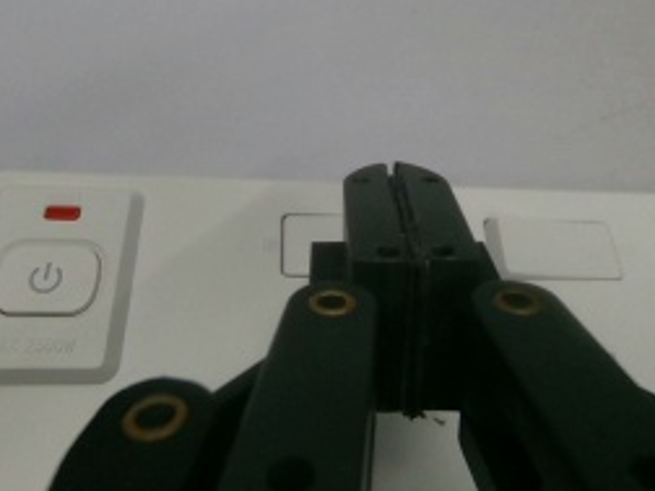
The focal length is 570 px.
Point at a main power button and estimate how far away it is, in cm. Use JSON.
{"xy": [48, 268], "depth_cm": 10.4}
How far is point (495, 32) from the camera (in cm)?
19.1
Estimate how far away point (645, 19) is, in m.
0.204
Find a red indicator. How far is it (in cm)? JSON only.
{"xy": [58, 211], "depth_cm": 11.0}
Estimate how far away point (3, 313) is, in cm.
10.0
